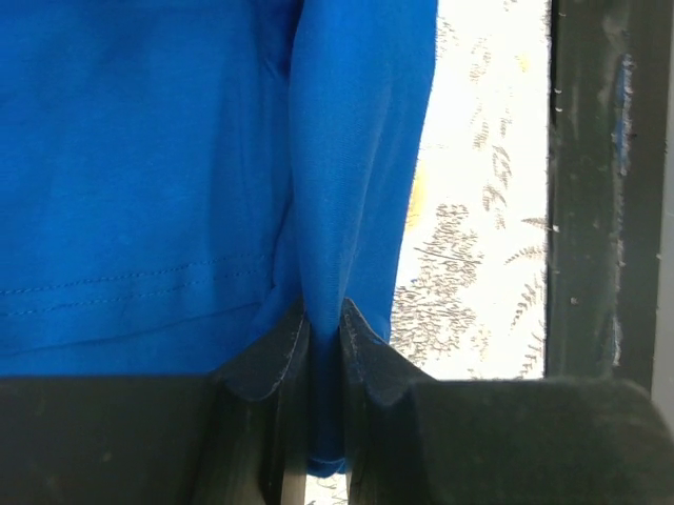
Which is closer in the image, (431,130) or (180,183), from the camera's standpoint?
(180,183)

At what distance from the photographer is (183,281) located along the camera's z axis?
0.151 m

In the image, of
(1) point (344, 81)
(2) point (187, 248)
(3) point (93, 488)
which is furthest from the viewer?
(2) point (187, 248)

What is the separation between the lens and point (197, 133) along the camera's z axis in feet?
0.490

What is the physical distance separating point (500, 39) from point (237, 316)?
0.196 m

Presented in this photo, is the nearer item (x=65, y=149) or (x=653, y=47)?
(x=65, y=149)

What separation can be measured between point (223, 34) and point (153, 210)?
2.70 inches

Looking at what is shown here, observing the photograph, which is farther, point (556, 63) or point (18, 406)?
point (556, 63)

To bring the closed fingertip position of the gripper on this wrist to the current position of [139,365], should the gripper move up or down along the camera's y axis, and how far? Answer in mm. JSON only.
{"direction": "down", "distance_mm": 21}

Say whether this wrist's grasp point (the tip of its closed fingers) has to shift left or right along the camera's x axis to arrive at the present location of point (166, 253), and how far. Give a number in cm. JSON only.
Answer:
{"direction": "left", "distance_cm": 5.7}

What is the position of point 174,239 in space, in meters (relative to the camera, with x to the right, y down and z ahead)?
(-0.056, -0.006, 0.149)

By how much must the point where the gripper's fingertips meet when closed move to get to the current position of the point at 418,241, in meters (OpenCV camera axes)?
(0.045, -0.025, 0.053)

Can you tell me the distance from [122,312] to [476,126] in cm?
18.6

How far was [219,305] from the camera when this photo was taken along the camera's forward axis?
15.6 centimetres

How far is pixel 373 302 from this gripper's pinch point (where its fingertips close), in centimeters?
2.1

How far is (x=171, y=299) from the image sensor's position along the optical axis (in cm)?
15.0

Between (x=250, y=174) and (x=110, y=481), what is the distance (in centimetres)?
13.8

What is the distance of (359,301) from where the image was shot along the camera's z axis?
15.1 cm

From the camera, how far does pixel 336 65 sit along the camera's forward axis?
129 millimetres

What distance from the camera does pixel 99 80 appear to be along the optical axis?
13.5 centimetres

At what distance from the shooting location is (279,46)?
0.154 meters

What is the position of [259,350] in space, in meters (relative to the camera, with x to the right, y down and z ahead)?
(-0.016, 0.021, 0.093)

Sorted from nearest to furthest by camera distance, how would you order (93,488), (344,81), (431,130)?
(93,488)
(344,81)
(431,130)

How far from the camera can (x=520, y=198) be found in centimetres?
23.3

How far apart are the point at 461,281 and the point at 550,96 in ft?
0.407

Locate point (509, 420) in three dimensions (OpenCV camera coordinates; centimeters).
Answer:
(1.4, 1.3, 3.1)

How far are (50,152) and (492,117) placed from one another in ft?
0.659
